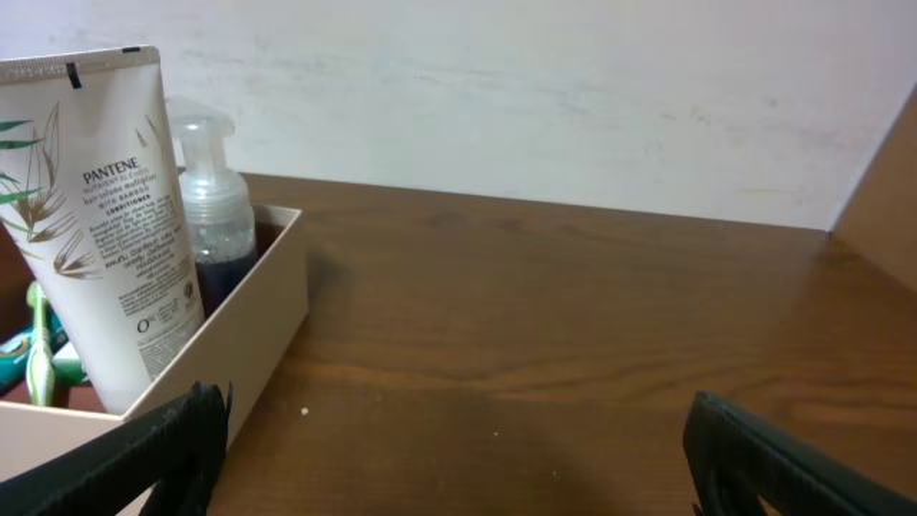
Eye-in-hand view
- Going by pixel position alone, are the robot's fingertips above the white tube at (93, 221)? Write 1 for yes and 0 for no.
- 0
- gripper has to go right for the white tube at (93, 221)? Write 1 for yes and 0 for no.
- 0
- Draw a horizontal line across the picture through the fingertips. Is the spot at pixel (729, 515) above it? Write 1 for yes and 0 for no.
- 0
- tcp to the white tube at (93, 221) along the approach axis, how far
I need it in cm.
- Approximately 9.1 cm
